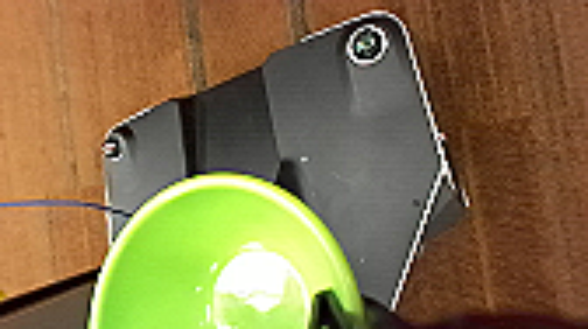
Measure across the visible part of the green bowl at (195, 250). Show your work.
Real span ≈ 10.9 cm
Endpoints: (110, 250), (341, 250)
Span in pixels = 341 - 110 = 231 px
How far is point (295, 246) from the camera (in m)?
0.198
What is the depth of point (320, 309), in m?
0.121
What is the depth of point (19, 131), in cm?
129.9
